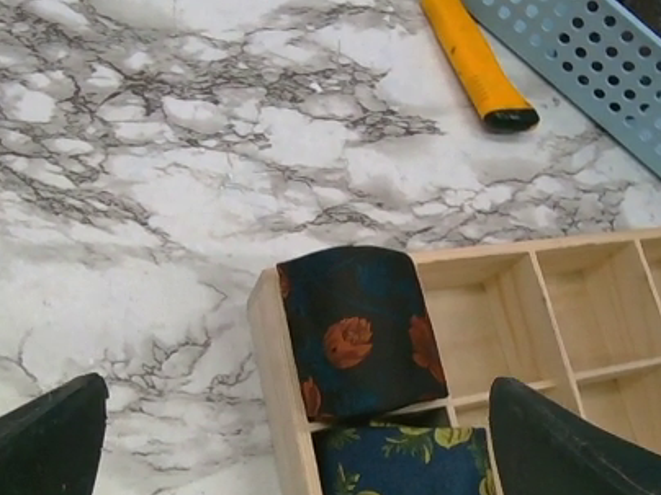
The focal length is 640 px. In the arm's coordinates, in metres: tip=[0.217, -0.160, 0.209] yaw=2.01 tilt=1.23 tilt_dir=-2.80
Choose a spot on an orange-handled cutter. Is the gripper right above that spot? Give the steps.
Orange-handled cutter: pixel (472, 54)
Spot straight below the gripper: (203, 472)
Gap right in the picture ≈ 0.161 m
Gap up in the picture ≈ 0.281 m
Picture right, in the arm's axes = (cos(yaw), sin(yaw)) = (cos(2.01), sin(2.01)) = (-0.425, 0.905)
Picture up, in the arm's axes = (-sin(yaw), cos(yaw)) = (-0.905, -0.425)
Move = gap right × picture right + gap up × picture up = 0.161 × (-0.425, 0.905) + 0.281 × (-0.905, -0.425) = (-0.323, 0.026) m
Target = tip + move = (0.217, -0.160) + (-0.323, 0.026) = (-0.106, -0.134) m
Distance to move = √((-0.323)² + 0.026²) = 0.324 m
Lined up (within 0.02 m)? 0.324 ≥ 0.02, so no
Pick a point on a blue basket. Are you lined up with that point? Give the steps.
Blue basket: pixel (648, 75)
Spot straight below the gripper: (203, 472)
Gap right in the picture ≈ 0.266 m
Gap up in the picture ≈ 0.255 m
Picture right, in the arm's axes = (cos(yaw), sin(yaw)) = (cos(2.01), sin(2.01)) = (-0.425, 0.905)
Picture up, in the arm's axes = (-sin(yaw), cos(yaw)) = (-0.905, -0.425)
Move = gap right × picture right + gap up × picture up = 0.266 × (-0.425, 0.905) + 0.255 × (-0.905, -0.425) = (-0.344, 0.132) m
Target = tip + move = (0.217, -0.160) + (-0.344, 0.132) = (-0.127, -0.028) m
Distance to move = √((-0.344)² + 0.132²) = 0.368 m
Lined up (within 0.02 m)? 0.368 ≥ 0.02, so no
